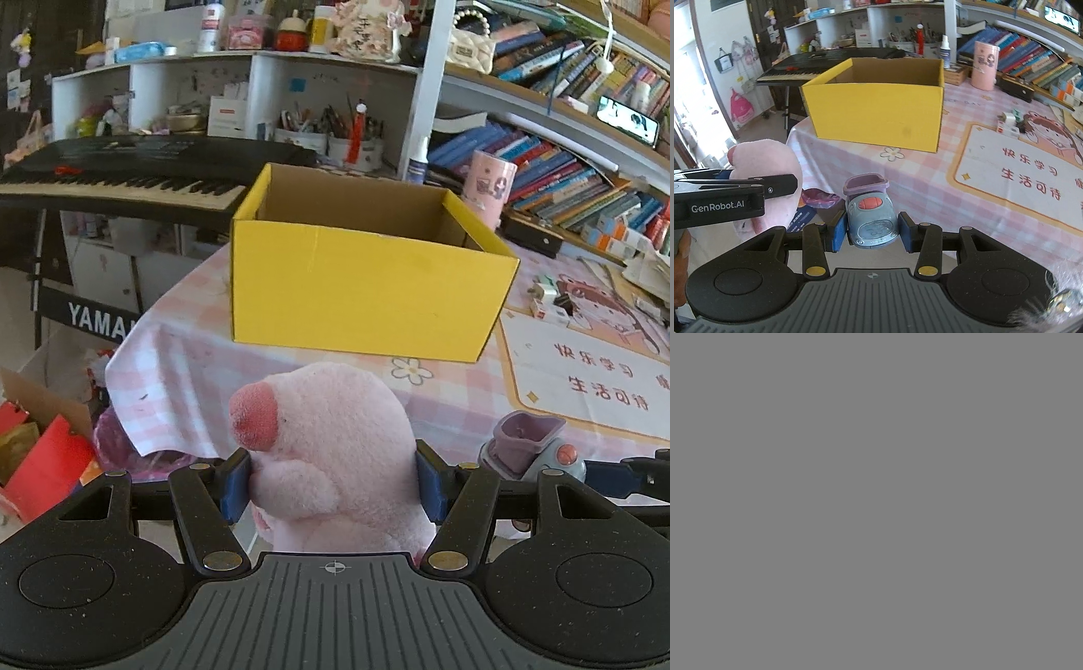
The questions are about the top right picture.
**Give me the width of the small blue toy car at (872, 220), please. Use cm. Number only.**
3

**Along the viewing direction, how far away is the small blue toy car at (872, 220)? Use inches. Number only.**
5

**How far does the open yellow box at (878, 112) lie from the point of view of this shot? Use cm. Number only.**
29

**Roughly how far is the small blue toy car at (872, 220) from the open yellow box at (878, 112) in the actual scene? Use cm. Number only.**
21

